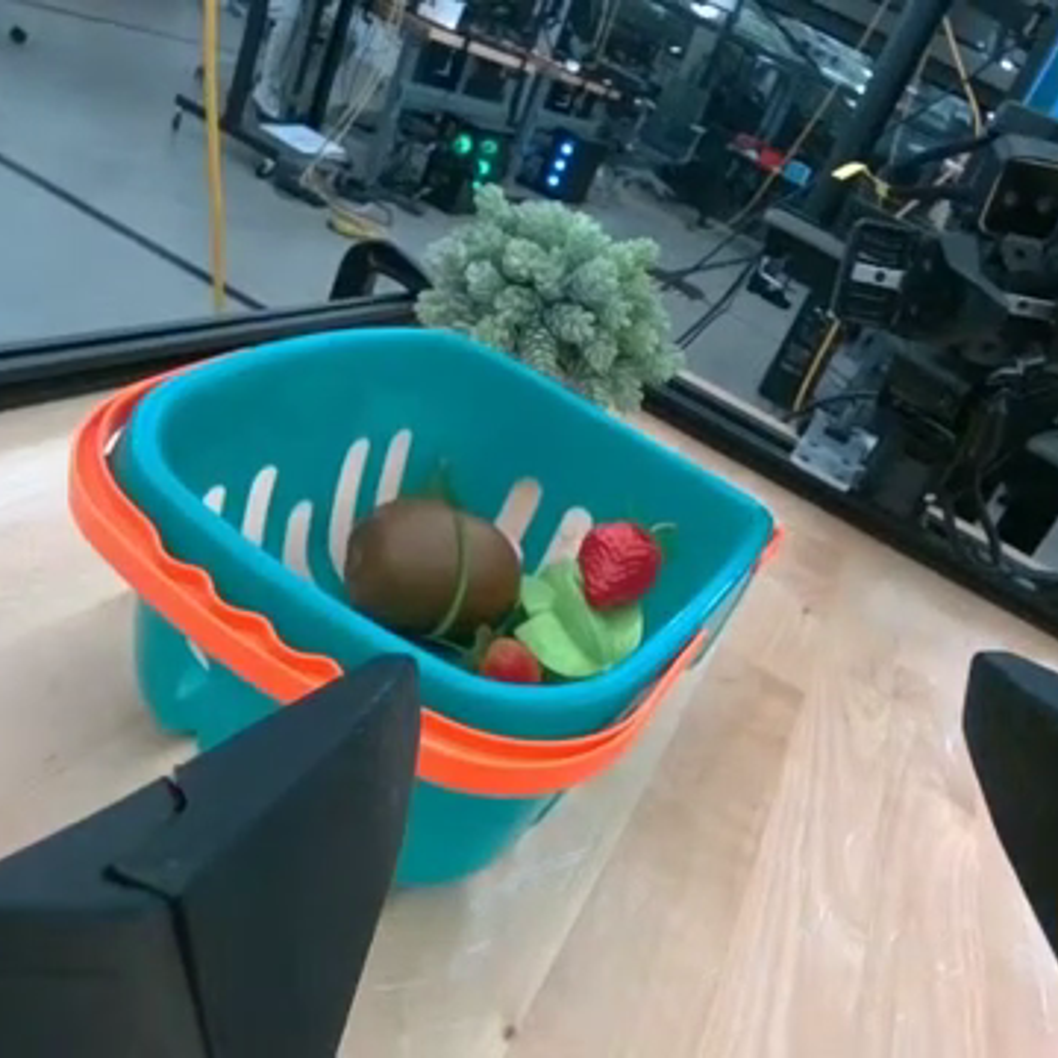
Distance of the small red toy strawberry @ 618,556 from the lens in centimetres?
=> 35.9 centimeters.
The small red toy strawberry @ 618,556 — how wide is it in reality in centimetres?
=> 3.0 centimeters.
